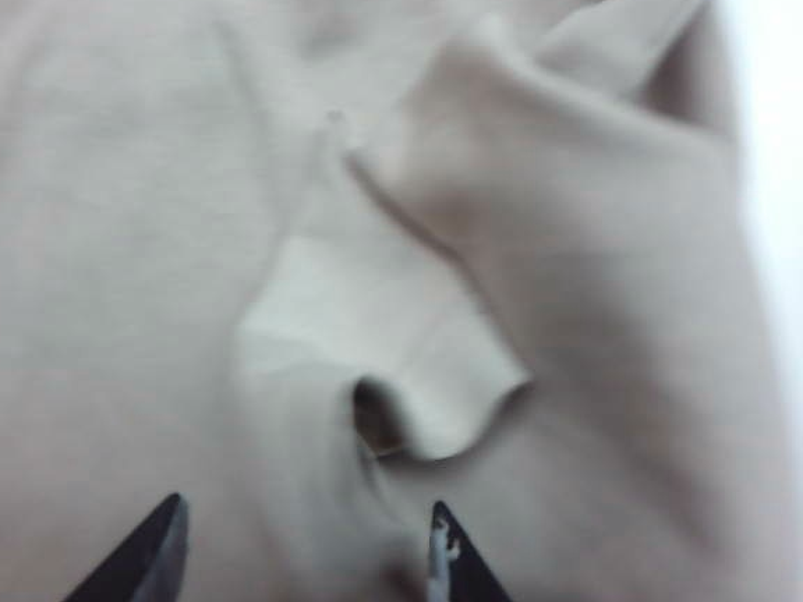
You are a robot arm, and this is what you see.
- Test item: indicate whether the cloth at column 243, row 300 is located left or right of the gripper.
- Left.
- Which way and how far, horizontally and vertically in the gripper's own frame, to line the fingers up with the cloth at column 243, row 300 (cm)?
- Left: 2.9 cm and down: 2.6 cm.
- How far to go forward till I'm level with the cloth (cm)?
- 9.4 cm.
